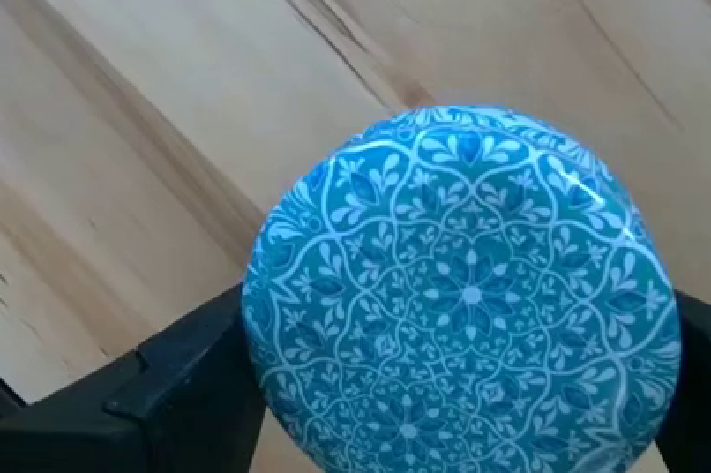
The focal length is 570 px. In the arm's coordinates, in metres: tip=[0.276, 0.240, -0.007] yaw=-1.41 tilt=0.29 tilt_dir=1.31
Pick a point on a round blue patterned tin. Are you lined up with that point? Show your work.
Round blue patterned tin: at (466, 304)
Going straight down, the gripper lands at: (457, 293)
Error right in the image ≈ 0.007 m
Error up in the image ≈ 0.013 m
Image right, in the arm's axes = (cos(yaw), sin(yaw)) = (cos(-1.41), sin(-1.41)) = (0.160, -0.987)
Image up, in the arm's axes = (-sin(yaw), cos(yaw)) = (0.987, 0.160)
Move = error right * image right + error up * image up = 0.007 * (0.160, -0.987) + 0.013 * (0.987, 0.160) = (0.014, -0.005) m
Target = tip + move = (0.276, 0.240) + (0.014, -0.005) = (0.290, 0.235) m
Length of the move = sqrt(0.014^2 + (-0.005)^2) = 0.015 m
Lined up (within 0.02 m)? 0.015 < 0.02, so yes
